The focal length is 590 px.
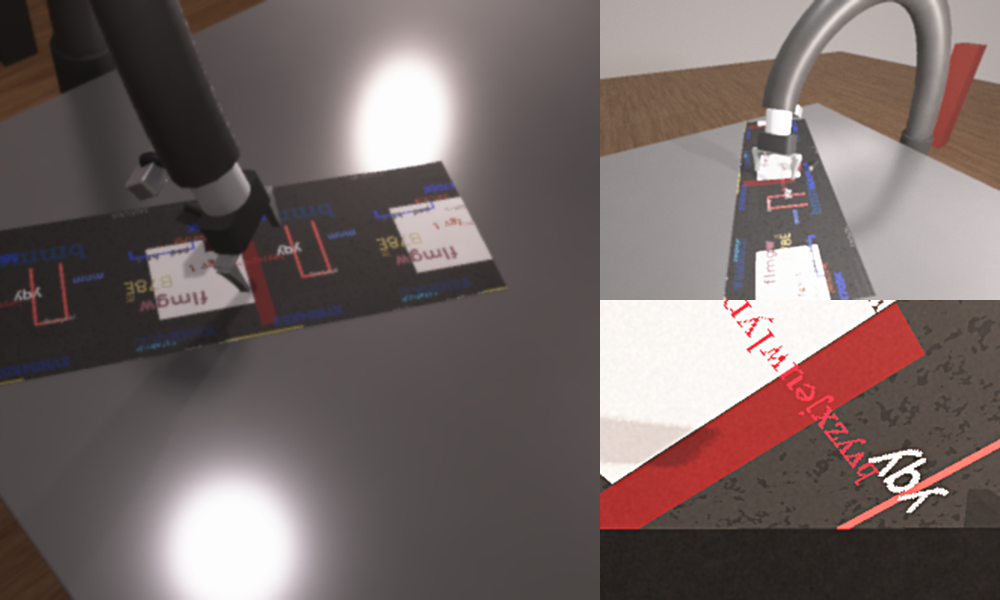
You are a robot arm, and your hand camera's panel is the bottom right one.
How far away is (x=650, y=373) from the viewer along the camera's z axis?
140 mm

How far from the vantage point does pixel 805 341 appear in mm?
143

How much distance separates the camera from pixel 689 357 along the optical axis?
139 millimetres

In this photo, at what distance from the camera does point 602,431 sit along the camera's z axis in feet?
0.485

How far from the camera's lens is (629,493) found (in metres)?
0.163

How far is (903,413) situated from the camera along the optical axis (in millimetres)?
163

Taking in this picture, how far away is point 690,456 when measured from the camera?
0.158m

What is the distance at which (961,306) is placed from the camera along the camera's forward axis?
0.477 feet

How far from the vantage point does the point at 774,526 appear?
0.182 m

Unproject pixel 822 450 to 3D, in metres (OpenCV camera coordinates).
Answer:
(0.006, 0.000, 0.166)
